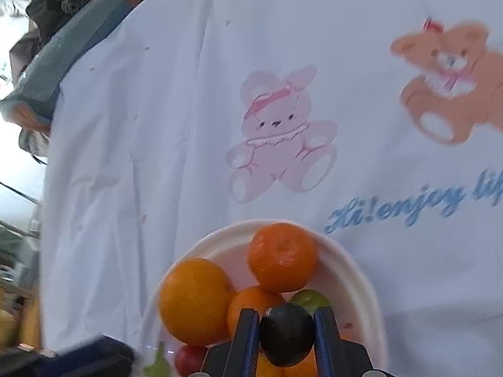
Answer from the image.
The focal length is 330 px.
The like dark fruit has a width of 2.3 cm.
